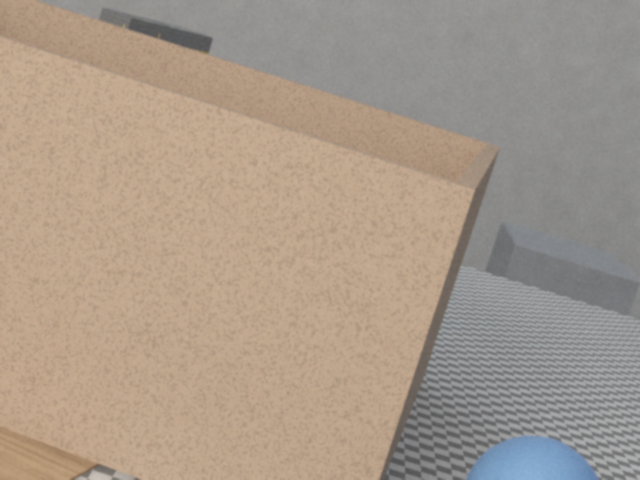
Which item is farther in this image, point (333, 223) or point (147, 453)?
point (147, 453)

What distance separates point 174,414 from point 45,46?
15.16 inches

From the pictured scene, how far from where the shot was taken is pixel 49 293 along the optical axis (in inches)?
19.91

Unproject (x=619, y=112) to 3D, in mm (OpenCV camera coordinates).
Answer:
(1237, -527, 4694)

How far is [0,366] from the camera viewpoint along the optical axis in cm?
51.5

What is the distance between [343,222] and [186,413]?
11.1 cm

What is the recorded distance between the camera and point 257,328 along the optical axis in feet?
1.606

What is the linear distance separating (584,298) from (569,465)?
164.8 centimetres

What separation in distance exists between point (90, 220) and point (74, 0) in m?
3.659

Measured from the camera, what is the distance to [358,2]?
4262mm

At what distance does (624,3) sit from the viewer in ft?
14.980

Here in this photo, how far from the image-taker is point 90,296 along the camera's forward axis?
0.502m

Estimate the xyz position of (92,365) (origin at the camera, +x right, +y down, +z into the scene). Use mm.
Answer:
(-101, 56, 507)

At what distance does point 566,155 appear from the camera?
4680 millimetres

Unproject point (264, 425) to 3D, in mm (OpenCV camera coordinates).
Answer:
(-24, 81, 495)

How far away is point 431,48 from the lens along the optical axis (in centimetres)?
439.2

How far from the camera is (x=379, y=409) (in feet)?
1.589

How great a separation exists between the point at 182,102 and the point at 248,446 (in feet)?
0.499

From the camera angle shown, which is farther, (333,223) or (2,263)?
(2,263)

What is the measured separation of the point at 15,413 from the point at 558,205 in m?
4.372
